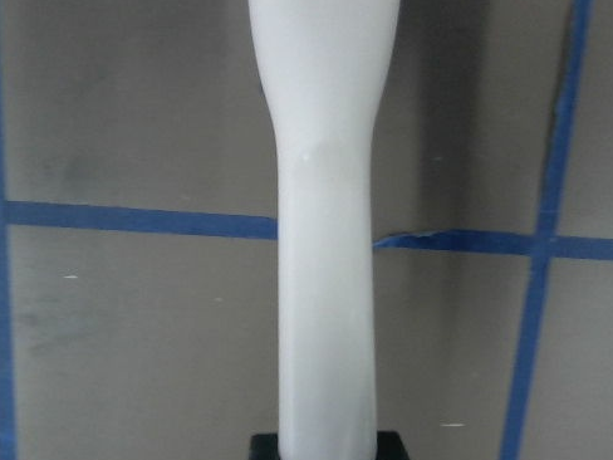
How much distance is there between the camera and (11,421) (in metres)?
0.26

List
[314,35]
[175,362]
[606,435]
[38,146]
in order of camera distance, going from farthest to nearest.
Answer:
[606,435], [175,362], [38,146], [314,35]

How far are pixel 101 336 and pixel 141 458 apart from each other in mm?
63

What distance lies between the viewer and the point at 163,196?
24.4 cm

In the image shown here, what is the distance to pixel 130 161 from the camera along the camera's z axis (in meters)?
0.24

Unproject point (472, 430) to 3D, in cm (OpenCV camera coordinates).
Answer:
(8.0, 9.6, 27.8)

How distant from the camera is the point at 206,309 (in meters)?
0.26

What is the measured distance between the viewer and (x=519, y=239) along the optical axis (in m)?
0.26

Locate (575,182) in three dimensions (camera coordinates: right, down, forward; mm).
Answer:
(116, -20, 256)

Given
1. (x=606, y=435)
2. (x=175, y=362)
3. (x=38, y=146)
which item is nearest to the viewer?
(x=38, y=146)

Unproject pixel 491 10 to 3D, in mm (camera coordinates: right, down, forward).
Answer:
(74, -88, 238)

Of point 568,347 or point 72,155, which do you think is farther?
point 568,347

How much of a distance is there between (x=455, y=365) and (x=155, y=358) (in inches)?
5.43

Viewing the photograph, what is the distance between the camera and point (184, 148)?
241mm

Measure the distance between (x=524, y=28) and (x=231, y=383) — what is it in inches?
7.70

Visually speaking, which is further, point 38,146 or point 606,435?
point 606,435

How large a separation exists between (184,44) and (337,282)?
13.7 centimetres

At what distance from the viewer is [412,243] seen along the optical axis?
257 mm

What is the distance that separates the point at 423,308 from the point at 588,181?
3.51 inches

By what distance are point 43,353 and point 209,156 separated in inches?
4.52

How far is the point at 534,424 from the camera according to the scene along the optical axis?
279 mm

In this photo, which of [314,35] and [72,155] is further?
[72,155]

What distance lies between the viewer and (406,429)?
10.80 inches
